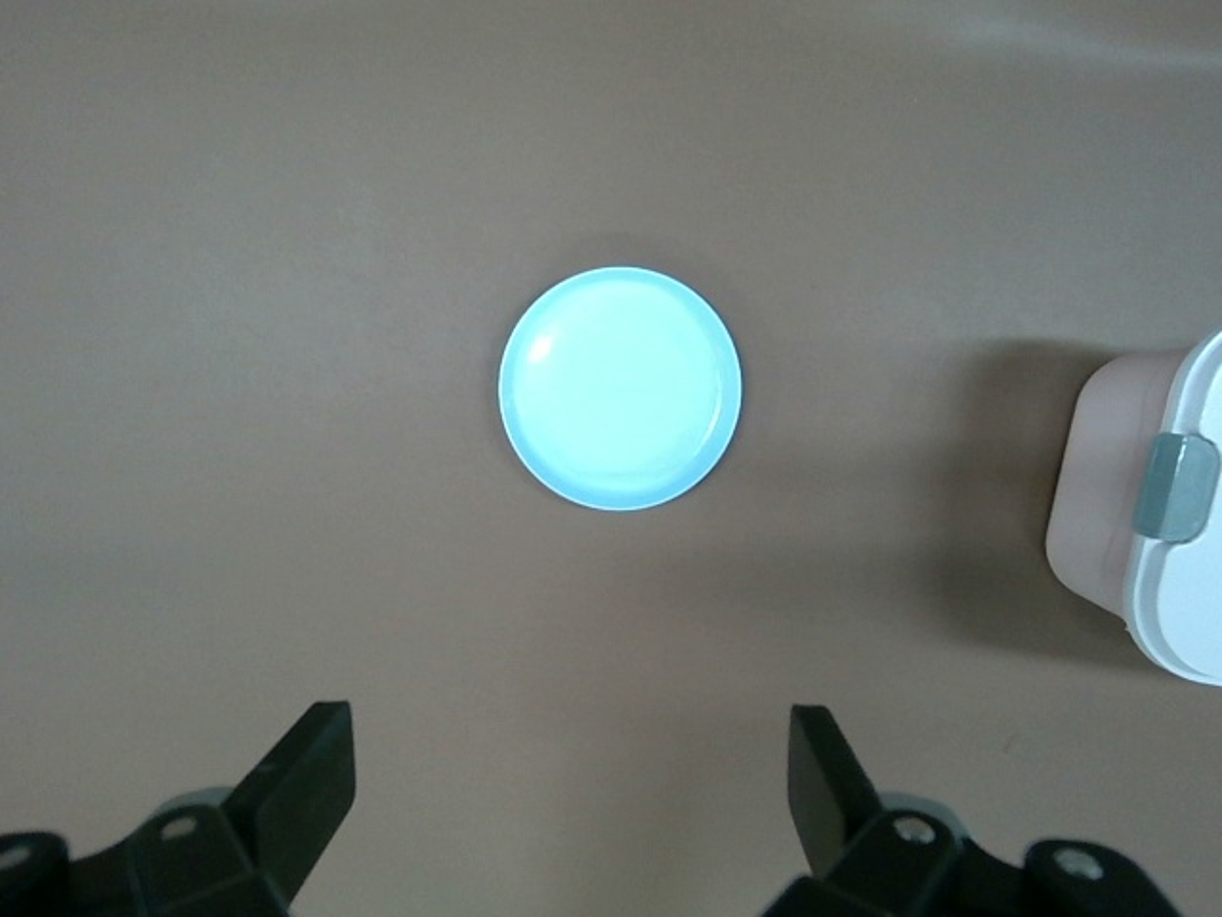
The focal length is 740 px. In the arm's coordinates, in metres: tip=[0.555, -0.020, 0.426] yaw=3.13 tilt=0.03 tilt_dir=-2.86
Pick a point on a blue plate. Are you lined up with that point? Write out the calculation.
Blue plate: at (621, 377)
Where the gripper would land: (589, 504)
Error right in the image ≈ 0.028 m
Error up in the image ≈ 0.098 m
Image right, in the arm's axes = (cos(yaw), sin(yaw)) = (cos(3.13), sin(3.13)) = (-1.000, 0.012)
Image up, in the arm's axes = (-sin(yaw), cos(yaw)) = (-0.012, -1.000)
Move = error right · image right + error up · image up = 0.028 · (-1.000, 0.012) + 0.098 · (-0.012, -1.000) = (-0.029, -0.098) m
Target = tip + move = (0.555, -0.020) + (-0.029, -0.098) = (0.526, -0.118) m
Length of the move = √((-0.029)² + (-0.098)²) = 0.102 m
Lined up (within 0.02 m)? 0.102 ≥ 0.02, so no
